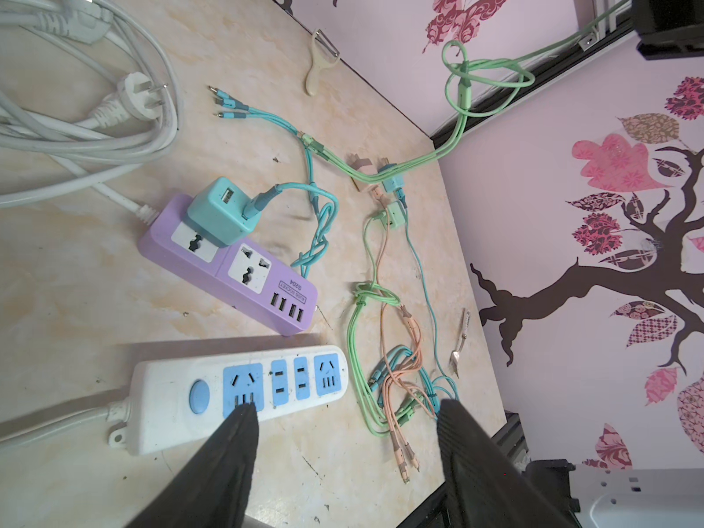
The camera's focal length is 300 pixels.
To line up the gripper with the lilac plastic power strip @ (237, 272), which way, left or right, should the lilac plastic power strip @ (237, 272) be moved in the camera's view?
right
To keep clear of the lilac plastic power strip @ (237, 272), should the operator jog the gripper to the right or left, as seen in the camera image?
right
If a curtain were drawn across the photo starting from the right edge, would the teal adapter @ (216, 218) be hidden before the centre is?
no
